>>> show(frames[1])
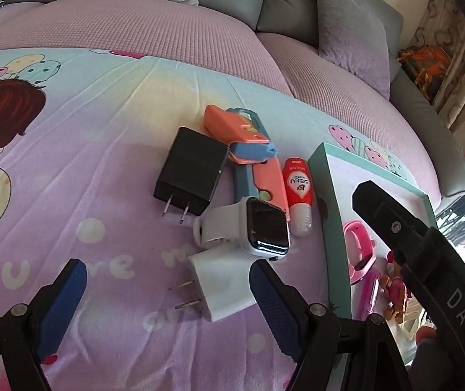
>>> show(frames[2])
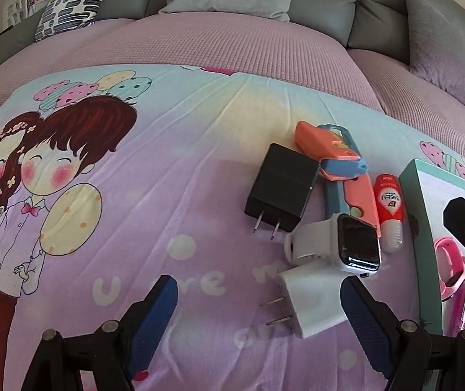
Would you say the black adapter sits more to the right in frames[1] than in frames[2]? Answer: no
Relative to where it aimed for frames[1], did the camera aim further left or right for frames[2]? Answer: left
